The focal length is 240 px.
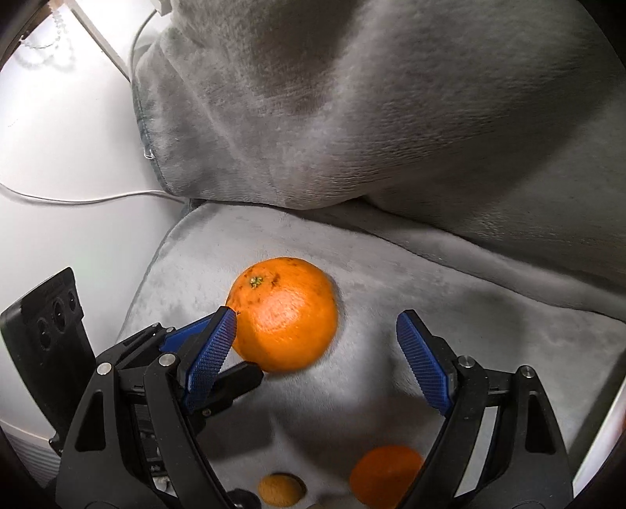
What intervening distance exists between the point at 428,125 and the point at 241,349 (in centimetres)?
14.0

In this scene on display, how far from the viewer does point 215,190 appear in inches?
8.98

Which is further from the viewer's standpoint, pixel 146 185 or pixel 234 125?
pixel 146 185

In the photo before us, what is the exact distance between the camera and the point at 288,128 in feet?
0.361

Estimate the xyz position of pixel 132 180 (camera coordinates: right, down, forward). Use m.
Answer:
(-0.226, -0.083, 0.227)

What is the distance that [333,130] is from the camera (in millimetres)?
90

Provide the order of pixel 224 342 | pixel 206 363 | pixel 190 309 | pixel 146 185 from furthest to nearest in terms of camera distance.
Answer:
1. pixel 146 185
2. pixel 190 309
3. pixel 224 342
4. pixel 206 363

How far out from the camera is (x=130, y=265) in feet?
0.822

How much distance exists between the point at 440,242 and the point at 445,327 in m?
0.054

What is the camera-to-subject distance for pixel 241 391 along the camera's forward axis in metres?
0.110

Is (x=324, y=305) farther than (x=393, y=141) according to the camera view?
Yes

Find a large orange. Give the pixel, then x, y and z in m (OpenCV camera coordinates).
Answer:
(285, 313), at (-0.015, 0.033, 0.117)

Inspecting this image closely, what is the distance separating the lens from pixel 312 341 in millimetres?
117

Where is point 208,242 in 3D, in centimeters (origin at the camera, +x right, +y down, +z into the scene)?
(-11.2, -0.5, 23.7)

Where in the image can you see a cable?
[78,201]

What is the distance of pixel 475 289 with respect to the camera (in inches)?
4.87

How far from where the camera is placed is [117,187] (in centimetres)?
21.2

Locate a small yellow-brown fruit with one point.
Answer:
(281,490)

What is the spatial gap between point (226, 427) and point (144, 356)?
0.083m

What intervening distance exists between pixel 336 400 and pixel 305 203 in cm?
13.0
